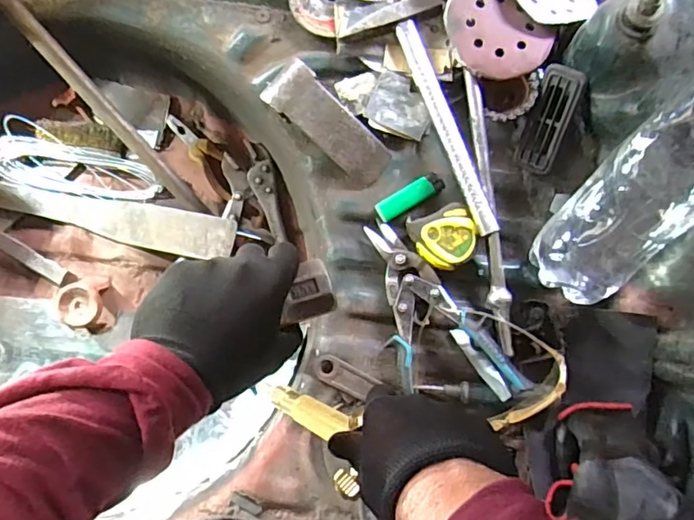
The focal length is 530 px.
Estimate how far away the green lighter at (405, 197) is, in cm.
60.2
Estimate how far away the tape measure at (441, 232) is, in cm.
58.2
